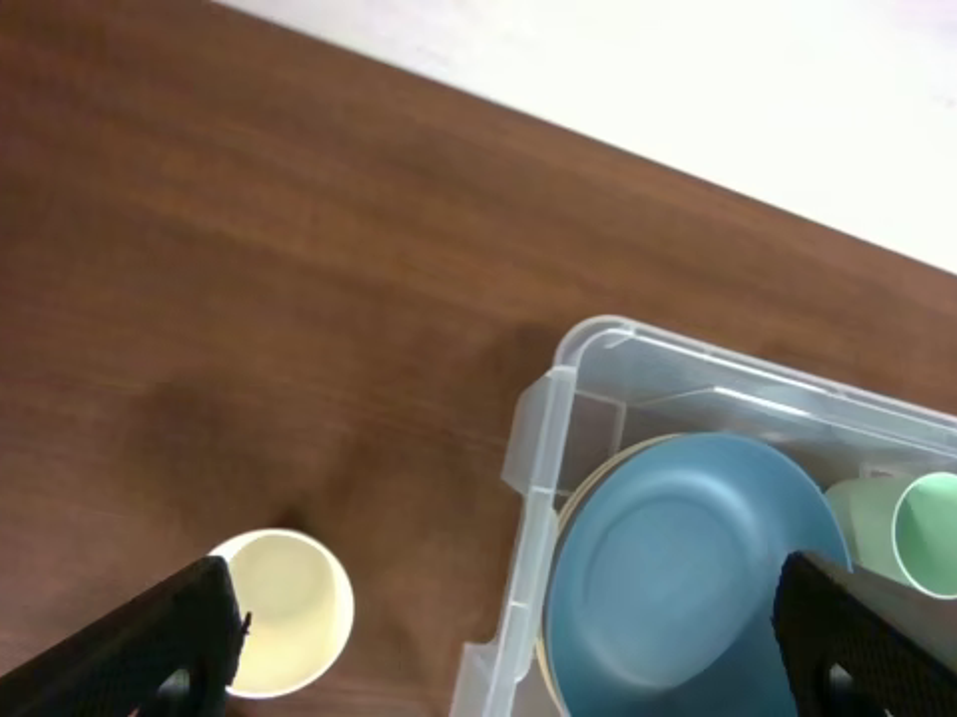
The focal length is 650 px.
the small cream round cup located at <294, 588> vert. offset from the gripper's centerline, wrist cam - down: 20.8 centimeters
measured fingertip distance to the container located at <638, 385> - 30.5 centimeters
the small cream round cup located at <294, 588> left or right of hand - left
remaining TCP advance to the small cream round cup located at <294, 588> - 20.2 centimeters
